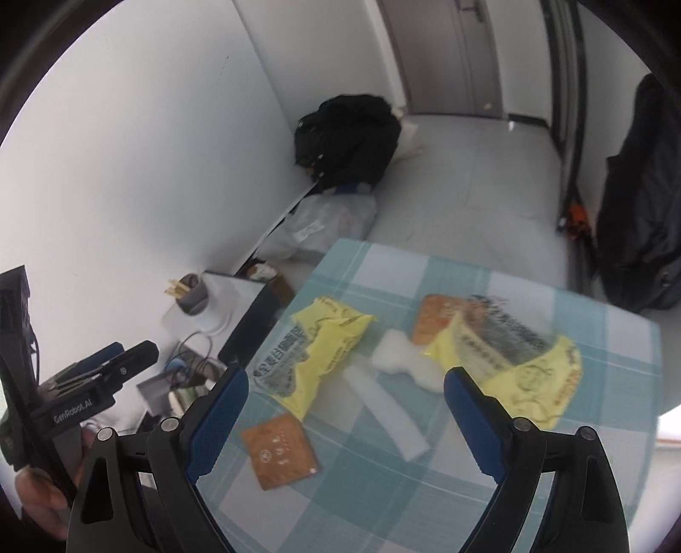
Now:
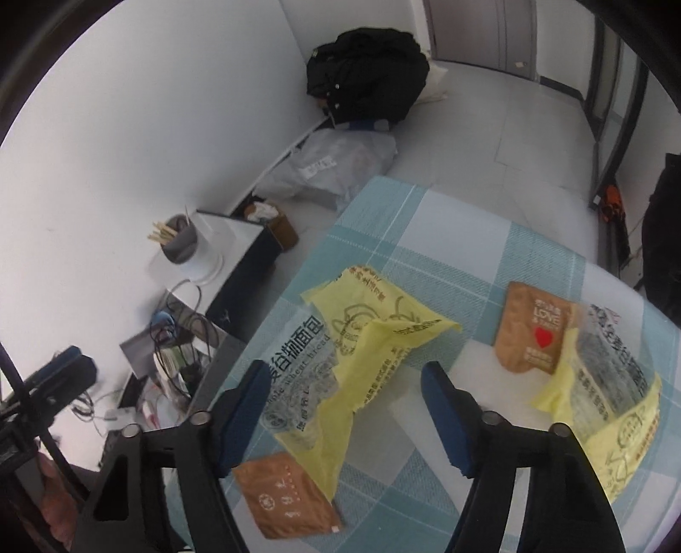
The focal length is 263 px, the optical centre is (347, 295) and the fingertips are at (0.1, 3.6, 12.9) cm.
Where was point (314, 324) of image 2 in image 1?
[297, 331]
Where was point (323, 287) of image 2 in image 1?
[302, 310]
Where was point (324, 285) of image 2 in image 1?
[302, 309]
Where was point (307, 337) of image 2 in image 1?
[293, 338]
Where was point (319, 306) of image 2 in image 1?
[300, 320]
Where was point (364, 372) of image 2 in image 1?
[325, 353]
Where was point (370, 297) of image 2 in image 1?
[330, 312]
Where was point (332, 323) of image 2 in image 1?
[308, 329]
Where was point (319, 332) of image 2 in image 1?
[300, 335]
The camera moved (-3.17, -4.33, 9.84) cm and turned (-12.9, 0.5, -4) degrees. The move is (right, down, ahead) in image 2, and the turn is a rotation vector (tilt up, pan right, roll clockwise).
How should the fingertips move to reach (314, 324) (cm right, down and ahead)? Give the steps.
Match in image 1: (297, 331)
Lens distortion: small
Corrected for the turn = (297, 331) rotated by (12.9, -0.5, 4) degrees = (294, 268)
Parallax in y = 268 - 324 = -56 px
Pixels from centre = 268 - 295 = -27 px
Depth = (focal length * move down - pixels from centre * move ahead) / parallax = (263 * (-4.33) - (-27) * 9.84) / (-56) = (-1138.79 - (-265.68)) / (-56) = -873.11 / (-56) = 15.6 cm
Right of the camera = (x - centre x) * depth / focal length = (314 - 347) * 15.6 / 263 = -2.0 cm
Down from the camera = (y - centre y) * depth / focal length = (324 - 295) * 15.6 / 263 = 1.7 cm
Offset = (right, down, depth) - fingertips = (-2.0, 1.7, 15.6) - (0.1, 3.6, 12.9) = (-2.1, -1.9, 2.7) cm
Would closing now pinch that exact spot? no
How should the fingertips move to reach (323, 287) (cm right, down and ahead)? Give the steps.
Match in image 1: (302, 310)
Lens distortion: small
Corrected for the turn = (302, 310) rotated by (12.9, -0.5, 4) degrees = (300, 247)
Parallax in y = 247 - 287 = -40 px
Pixels from centre = 247 - 295 = -48 px
Depth = (focal length * move down - pixels from centre * move ahead) / parallax = (263 * (-4.33) - (-48) * 9.84) / (-40) = (-1138.79 - (-472.32)) / (-40) = -666.47 / (-40) = 16.7 cm
Right of the camera = (x - centre x) * depth / focal length = (323 - 347) * 16.7 / 263 = -1.5 cm
Down from the camera = (y - centre y) * depth / focal length = (287 - 295) * 16.7 / 263 = -0.5 cm
Offset = (right, down, depth) - fingertips = (-1.5, -0.5, 16.7) - (0.1, 3.6, 12.9) = (-1.6, -4.1, 3.8) cm
Would closing now pinch that exact spot? no
